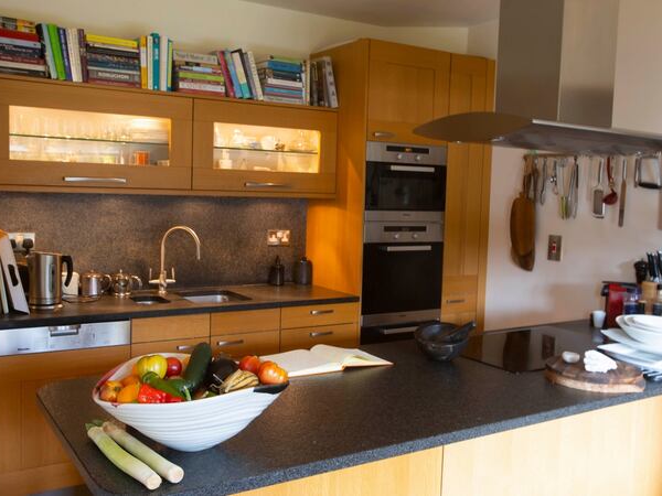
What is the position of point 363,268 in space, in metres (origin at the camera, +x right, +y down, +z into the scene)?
(0.19, 0.12, 4.08)

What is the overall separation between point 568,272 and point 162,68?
2.48 m

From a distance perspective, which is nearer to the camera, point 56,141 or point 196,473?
point 196,473

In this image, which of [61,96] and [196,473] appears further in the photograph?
[61,96]

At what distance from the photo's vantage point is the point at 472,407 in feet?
6.58

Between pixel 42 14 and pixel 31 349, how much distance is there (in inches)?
66.1

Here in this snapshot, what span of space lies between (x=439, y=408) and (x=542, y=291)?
96.1 inches

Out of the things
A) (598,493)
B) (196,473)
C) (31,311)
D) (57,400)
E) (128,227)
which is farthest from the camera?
(128,227)

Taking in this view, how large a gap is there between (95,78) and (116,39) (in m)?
0.23

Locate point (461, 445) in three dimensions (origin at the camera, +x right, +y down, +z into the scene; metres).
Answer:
(0.35, 0.53, 1.90)

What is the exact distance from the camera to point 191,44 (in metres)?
3.95

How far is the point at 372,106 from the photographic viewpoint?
158 inches

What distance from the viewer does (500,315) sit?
455cm

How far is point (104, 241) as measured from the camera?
381 centimetres

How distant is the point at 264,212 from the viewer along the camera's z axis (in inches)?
171

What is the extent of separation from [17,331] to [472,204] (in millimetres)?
2784

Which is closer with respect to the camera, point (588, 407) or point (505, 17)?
point (588, 407)

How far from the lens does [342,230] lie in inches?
165

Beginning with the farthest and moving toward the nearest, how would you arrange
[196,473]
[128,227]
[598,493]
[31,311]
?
[128,227] → [31,311] → [598,493] → [196,473]

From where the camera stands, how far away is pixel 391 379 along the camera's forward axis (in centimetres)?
226

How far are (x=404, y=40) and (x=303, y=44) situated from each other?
0.73 m

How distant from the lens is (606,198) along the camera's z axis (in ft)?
12.1

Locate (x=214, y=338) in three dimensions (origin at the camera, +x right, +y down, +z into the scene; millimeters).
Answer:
(-584, 456, 3541)
